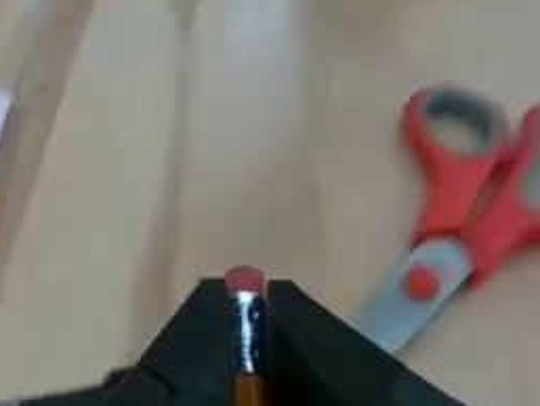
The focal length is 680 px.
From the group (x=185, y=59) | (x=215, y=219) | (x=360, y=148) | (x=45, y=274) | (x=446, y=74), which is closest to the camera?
(x=45, y=274)

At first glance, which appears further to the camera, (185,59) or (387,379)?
(185,59)

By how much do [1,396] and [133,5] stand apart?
7.96 inches

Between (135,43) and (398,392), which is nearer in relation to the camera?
(398,392)

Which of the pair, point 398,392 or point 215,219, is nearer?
point 398,392

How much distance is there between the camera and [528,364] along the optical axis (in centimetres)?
19.5

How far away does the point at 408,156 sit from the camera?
0.25m

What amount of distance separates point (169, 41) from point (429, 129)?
0.11 m

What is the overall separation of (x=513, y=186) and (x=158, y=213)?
117 millimetres

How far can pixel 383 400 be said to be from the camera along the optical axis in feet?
0.23

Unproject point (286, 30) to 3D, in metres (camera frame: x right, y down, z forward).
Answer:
(0.006, -0.078, 0.310)

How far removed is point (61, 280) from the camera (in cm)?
18.5

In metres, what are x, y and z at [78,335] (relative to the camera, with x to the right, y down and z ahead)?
(-0.050, 0.035, 0.173)

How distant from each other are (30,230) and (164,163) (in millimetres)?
53

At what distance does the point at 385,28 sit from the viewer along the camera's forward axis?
1.067 ft

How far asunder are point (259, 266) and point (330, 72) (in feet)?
0.38

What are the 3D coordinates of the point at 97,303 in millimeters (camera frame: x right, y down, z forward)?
(-47, 28, 182)

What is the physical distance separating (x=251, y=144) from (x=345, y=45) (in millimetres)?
89

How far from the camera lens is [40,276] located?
0.18m

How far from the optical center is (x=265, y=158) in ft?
0.79

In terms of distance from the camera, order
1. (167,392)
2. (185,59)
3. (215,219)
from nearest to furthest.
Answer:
1. (167,392)
2. (215,219)
3. (185,59)

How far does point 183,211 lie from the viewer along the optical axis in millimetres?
214

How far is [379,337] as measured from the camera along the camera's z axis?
0.19 meters
